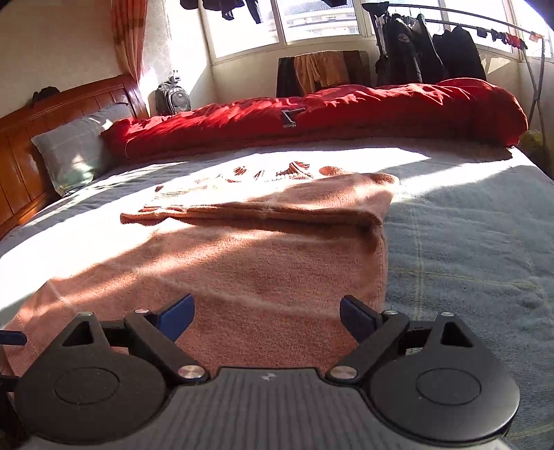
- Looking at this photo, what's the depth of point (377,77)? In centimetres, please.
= 152.7
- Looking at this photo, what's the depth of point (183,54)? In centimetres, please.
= 188.5
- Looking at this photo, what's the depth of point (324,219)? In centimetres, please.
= 28.4
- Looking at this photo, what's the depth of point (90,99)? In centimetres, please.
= 111.5
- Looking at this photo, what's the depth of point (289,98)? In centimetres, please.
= 96.3
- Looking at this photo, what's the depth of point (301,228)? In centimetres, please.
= 29.4
